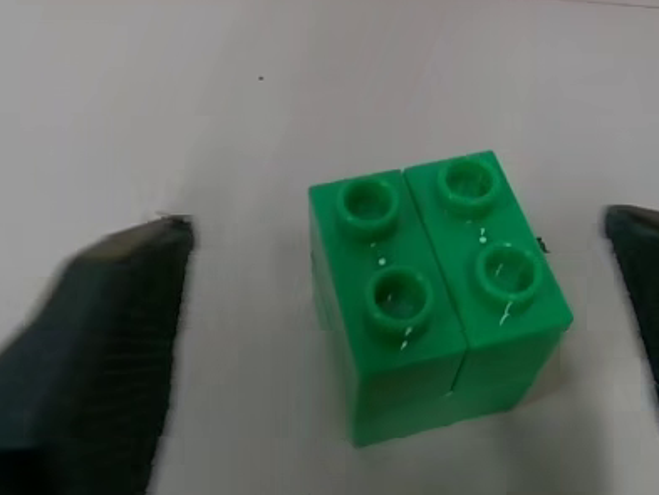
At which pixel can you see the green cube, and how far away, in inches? x=440, y=296, 3.9 inches
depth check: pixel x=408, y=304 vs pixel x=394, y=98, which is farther Pixel x=394, y=98
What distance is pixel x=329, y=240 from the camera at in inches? Approximately 4.1 inches
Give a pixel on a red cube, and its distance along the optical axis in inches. The camera can't see the red cube from here.
